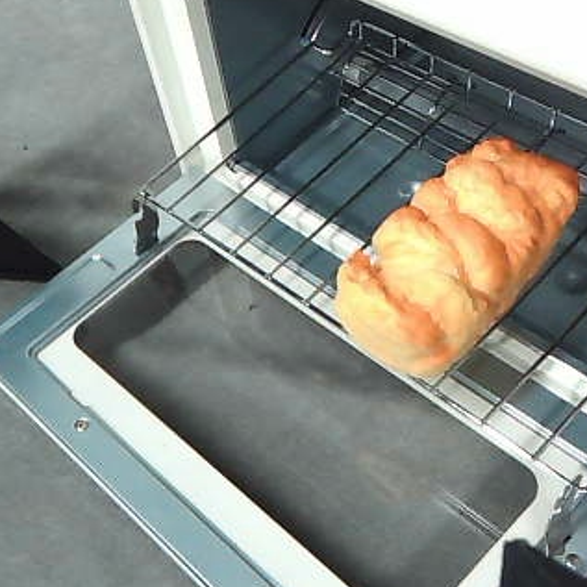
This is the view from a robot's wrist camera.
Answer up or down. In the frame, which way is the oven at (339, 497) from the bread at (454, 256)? down
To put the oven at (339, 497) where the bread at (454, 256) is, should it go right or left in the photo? right
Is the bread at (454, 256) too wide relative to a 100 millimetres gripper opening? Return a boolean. false
